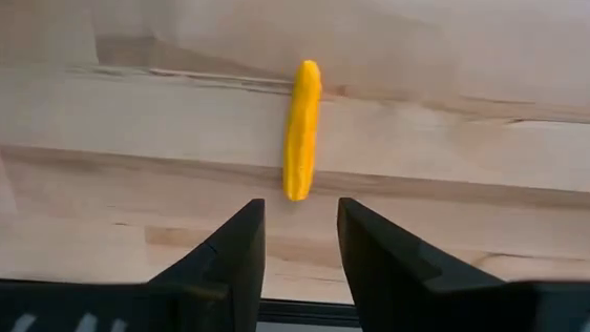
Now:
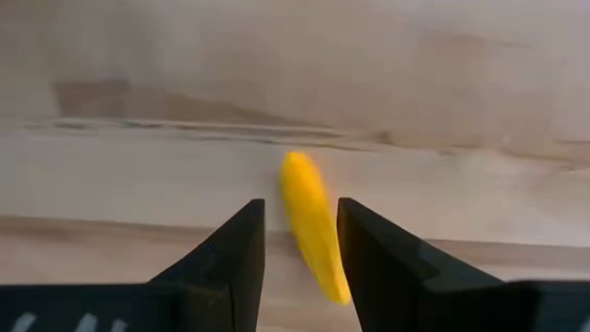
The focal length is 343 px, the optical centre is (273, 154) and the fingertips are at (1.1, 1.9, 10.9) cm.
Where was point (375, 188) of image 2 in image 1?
[335, 131]
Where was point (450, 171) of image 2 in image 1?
[389, 119]
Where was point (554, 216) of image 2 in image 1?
[463, 158]
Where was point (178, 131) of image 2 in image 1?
[188, 80]
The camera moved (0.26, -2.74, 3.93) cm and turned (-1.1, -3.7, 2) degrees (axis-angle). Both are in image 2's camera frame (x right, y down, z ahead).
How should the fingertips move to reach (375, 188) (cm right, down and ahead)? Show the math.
Match in image 1: (335, 131)
Lens distortion: small
With the camera's turn undone = (335, 131) rotated by (1.1, 3.7, -2) degrees = (357, 121)
Disparity in y = 121 − 188 = -67 px
Pixels from centre = 121 − 154 = -33 px
Depth = (focal length × move down − pixels from centre × move ahead) / disparity = (343 × (-2.74) − (-33) × 3.93) / (-67) = (-939.82 − (-129.69)) / (-67) = -810.13 / (-67) = 12.1 cm
Right of the camera = (x − centre x) × depth / focal length = (375 − 273) × 12.1 / 343 = 3.6 cm
Down from the camera = (y − centre y) × depth / focal length = (188 − 154) × 12.1 / 343 = 1.2 cm
From the fingertips = (right, down, depth) − fingertips = (3.6, 1.2, 12.1) − (1.1, 1.9, 10.9) = (2.5, -0.7, 1.2) cm
Between the fingers? maybe
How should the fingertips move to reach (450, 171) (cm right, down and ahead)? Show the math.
Match in image 1: (389, 119)
Lens distortion: small
With the camera's turn undone = (389, 119) rotated by (1.1, 3.7, -2) degrees = (413, 107)
Disparity in y = 107 − 171 = -64 px
Pixels from centre = 107 − 154 = -47 px
Depth = (focal length × move down − pixels from centre × move ahead) / disparity = (343 × (-2.74) − (-47) × 3.93) / (-64) = (-939.82 − (-184.71)) / (-64) = -755.11 / (-64) = 11.8 cm
Right of the camera = (x − centre x) × depth / focal length = (450 − 273) × 11.8 / 343 = 6.1 cm
Down from the camera = (y − centre y) × depth / focal length = (171 − 154) × 11.8 / 343 = 0.6 cm
From the fingertips = (right, down, depth) − fingertips = (6.1, 0.6, 11.8) − (1.1, 1.9, 10.9) = (5.0, -1.3, 0.9) cm
Between the fingers? no
